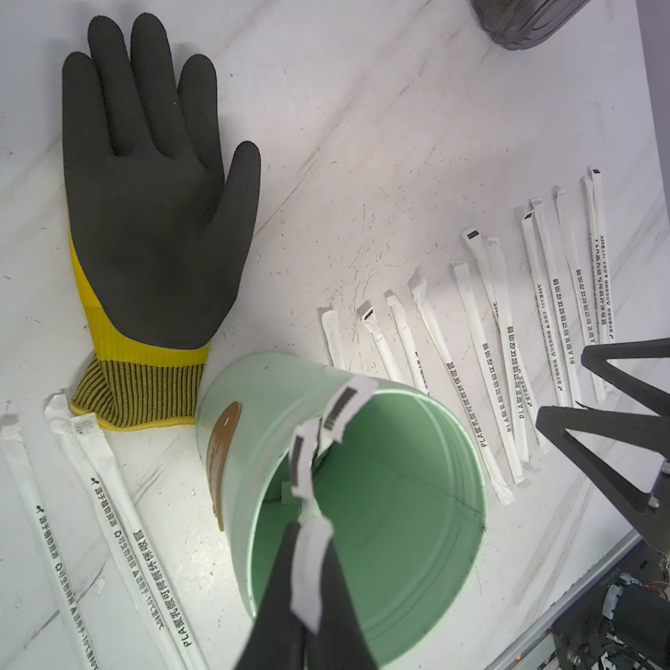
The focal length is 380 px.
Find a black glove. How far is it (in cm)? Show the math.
Pixel: (159, 217)
Edge pixels: (70, 224), (254, 217)
Apparent size = √((254 − 70)² + (224 − 217)²) = 184 px
True size ≈ 10.8 cm
Depth = focal length × true size / apparent size = 380 × 10.8 / 184 = 22.3 cm
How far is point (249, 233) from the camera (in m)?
0.25
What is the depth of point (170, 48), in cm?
25.4
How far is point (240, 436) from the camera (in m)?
0.17
